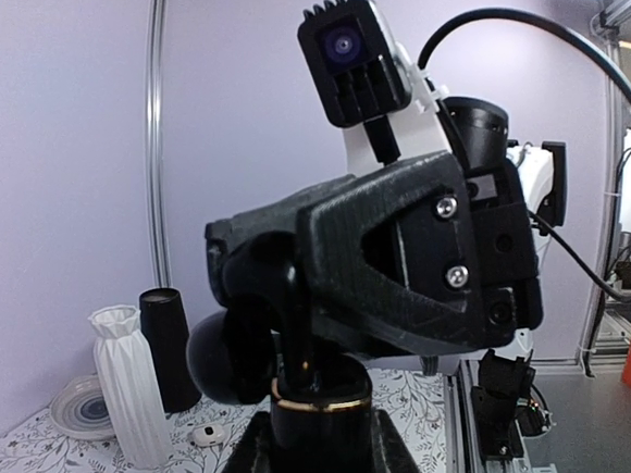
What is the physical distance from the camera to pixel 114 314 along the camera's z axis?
448 millimetres

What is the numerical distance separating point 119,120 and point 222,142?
0.823 ft

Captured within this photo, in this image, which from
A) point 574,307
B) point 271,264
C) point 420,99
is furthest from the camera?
point 574,307

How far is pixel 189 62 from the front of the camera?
78.4 cm

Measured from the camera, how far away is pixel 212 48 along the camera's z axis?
0.762 meters

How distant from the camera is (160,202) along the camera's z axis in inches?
34.10

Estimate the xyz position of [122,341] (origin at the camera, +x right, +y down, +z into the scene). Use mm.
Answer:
(-240, 130, 405)

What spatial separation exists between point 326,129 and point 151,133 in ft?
1.433

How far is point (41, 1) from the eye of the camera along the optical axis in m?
0.465

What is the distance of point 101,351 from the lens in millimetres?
399

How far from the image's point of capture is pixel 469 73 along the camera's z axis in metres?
0.633

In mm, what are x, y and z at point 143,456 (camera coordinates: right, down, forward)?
(-246, 313, 426)

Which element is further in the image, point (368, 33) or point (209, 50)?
point (209, 50)

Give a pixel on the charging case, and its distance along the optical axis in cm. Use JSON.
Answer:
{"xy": [320, 433], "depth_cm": 6.5}

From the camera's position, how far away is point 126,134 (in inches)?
30.06

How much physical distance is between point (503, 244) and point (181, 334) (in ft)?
1.864

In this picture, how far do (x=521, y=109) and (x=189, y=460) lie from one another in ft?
2.765

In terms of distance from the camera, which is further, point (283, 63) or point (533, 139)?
point (283, 63)
